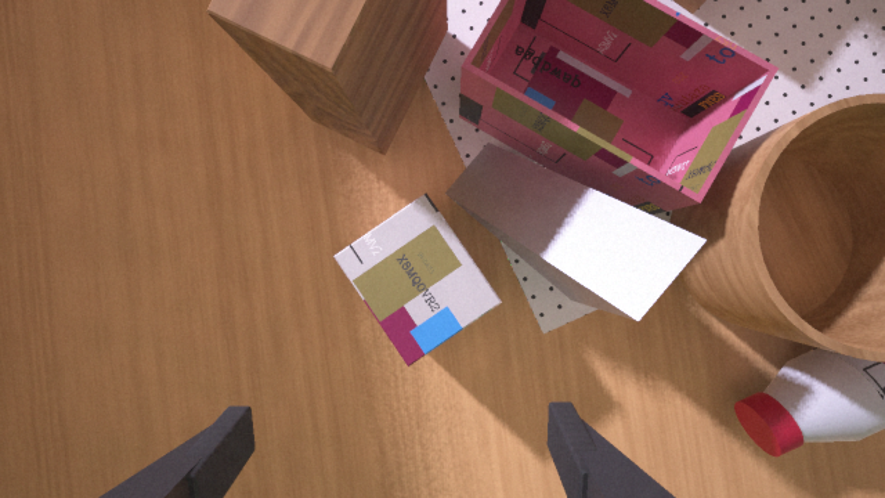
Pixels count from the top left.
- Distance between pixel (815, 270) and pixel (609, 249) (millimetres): 161 mm
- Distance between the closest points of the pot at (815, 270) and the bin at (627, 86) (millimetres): 12 mm
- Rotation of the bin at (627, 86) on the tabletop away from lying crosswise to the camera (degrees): 31°
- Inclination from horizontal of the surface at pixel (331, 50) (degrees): 1°
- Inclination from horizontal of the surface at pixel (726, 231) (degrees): 88°
